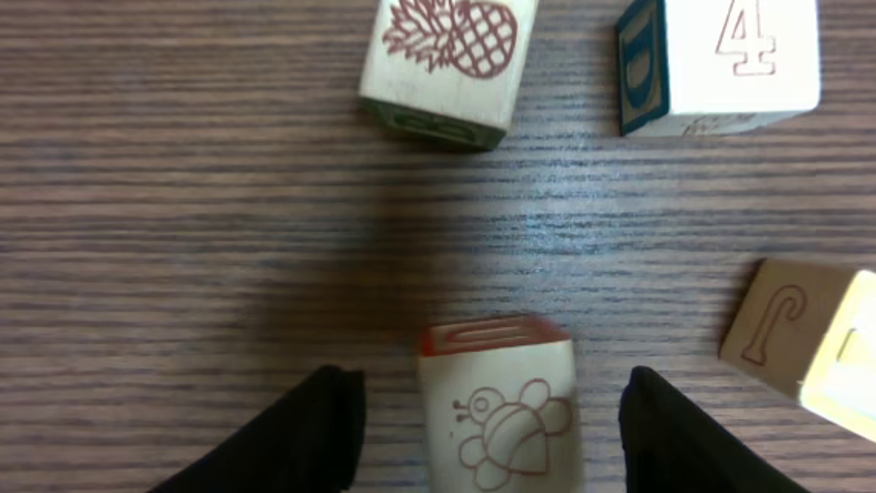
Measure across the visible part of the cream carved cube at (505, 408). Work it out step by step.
Physical size ≈ 2.6 cm
Edges: (426, 415), (576, 402)
Size in pixels = sqrt((576 - 426)^2 + (415 - 402)^2) = 151 px
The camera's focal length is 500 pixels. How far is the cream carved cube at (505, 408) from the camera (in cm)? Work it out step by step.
Depth = focal length * physical size / size in pixels = 500 * 2.6 / 151 = 8.6 cm
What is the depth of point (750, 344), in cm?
11.6
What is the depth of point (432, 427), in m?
0.087
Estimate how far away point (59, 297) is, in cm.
12.3
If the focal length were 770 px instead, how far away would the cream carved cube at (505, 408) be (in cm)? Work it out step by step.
Depth = focal length * physical size / size in pixels = 770 * 2.6 / 151 = 13.3 cm
